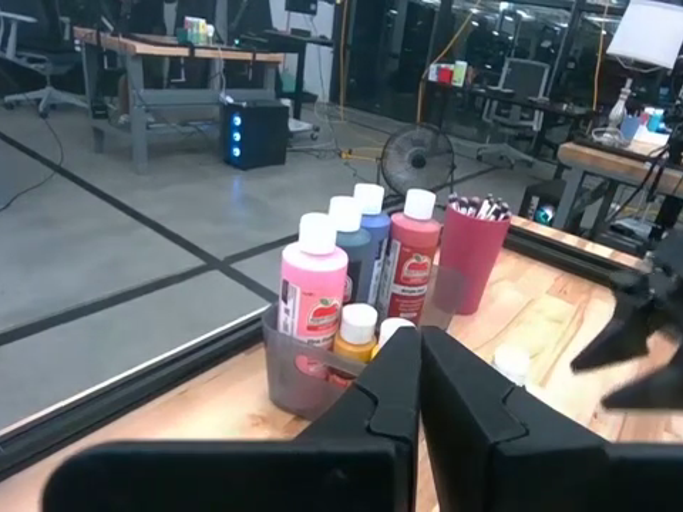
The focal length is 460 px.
> If a horizontal line sweeps down the photo from its top edge, which would it touch first, the red cup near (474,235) or the white cap near (360,315)?
A. the red cup
B. the white cap
A
> If a plate must go to the left of both the pink bottle near (313,268) and the red cup in the image, which one must it go beside, the red cup or the pink bottle near (313,268)?
A. the pink bottle
B. the red cup
A
> If a tracker's offset is estimated x minus true x (rightward positive), and it put the estimate on the red cup when the truth was the pink bottle near (313,268), is the offset negative or positive?
A. negative
B. positive
B
> To focus on the white cap near (360,315) instead of the red cup, should a photographer set the lens nearer or farther?
A. nearer
B. farther
A
> Pulled directly away from the camera, would the white cap near (360,315) lead the way ahead of the red cup?
A. no
B. yes
A
